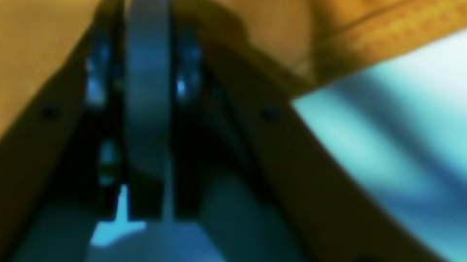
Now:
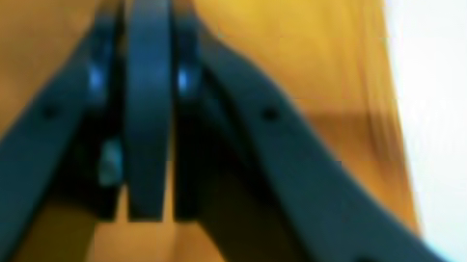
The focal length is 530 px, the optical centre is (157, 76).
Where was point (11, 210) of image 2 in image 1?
on the gripper
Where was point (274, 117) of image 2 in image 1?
on the gripper
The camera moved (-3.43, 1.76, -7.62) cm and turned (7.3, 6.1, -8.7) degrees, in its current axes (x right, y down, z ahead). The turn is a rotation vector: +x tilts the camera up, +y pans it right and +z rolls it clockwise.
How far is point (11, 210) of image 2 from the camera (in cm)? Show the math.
In image 1: it moves with the camera, so can't triangulate
Estimated depth: about 6.5 cm
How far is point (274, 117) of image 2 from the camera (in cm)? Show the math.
In image 1: it moves with the camera, so can't triangulate
Estimated depth: about 8.3 cm
